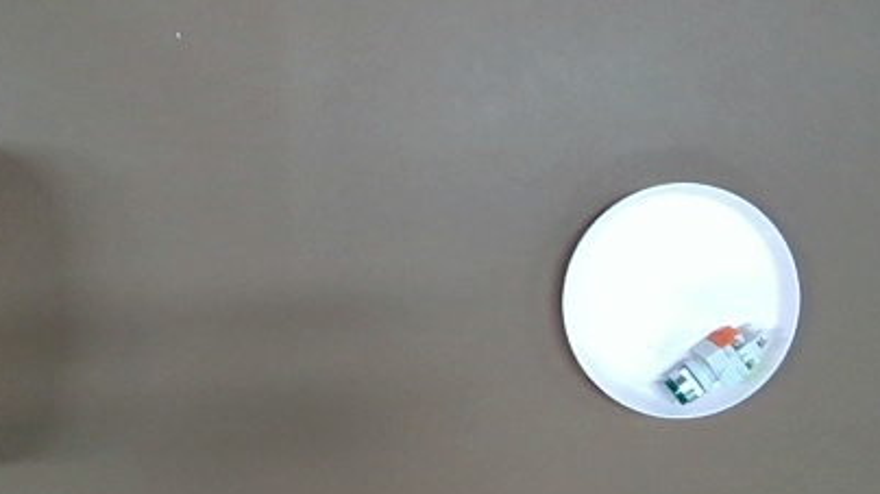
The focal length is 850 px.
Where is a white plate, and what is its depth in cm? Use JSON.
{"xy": [680, 262], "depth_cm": 66.1}
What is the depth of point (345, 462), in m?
0.68
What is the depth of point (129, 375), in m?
0.68
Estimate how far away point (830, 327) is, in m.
0.67
